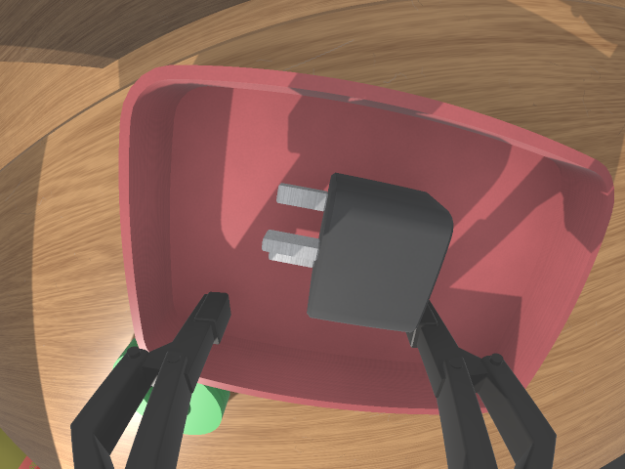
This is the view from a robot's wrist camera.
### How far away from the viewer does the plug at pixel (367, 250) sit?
Approximately 8.6 centimetres

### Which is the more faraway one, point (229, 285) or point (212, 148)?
Point (229, 285)

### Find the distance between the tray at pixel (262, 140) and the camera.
Approximately 11.2 centimetres

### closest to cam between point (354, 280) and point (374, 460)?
Point (354, 280)

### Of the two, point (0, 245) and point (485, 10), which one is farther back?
Point (0, 245)

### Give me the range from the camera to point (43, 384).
Approximately 19.4 centimetres

